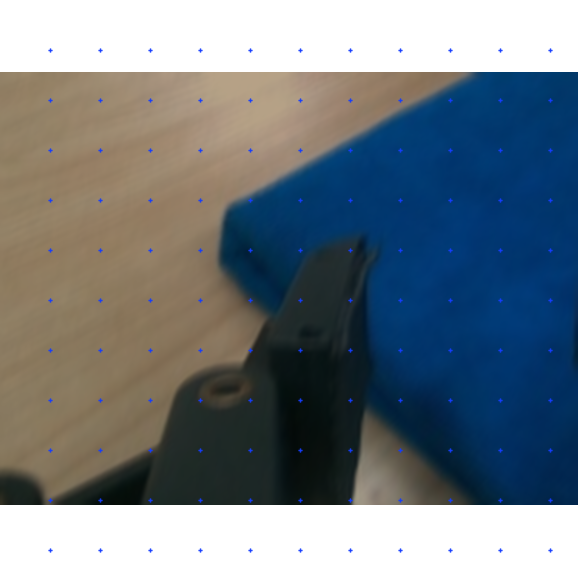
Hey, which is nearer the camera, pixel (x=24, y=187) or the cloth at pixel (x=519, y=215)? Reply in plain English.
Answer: It looks like the cloth at pixel (x=519, y=215) is nearer.
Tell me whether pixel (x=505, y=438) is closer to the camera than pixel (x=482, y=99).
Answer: yep
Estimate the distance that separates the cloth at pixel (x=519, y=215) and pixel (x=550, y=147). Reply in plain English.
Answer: It comes to 3.4 cm.
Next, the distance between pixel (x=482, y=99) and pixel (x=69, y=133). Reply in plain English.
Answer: Approximately 14.9 cm.
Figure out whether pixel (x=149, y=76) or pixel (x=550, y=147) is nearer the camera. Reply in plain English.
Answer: That's pixel (x=550, y=147).
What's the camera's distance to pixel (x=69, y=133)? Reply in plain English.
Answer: It's about 23.9 cm away.
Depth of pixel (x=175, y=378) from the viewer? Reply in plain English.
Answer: Maybe 17.7 cm.
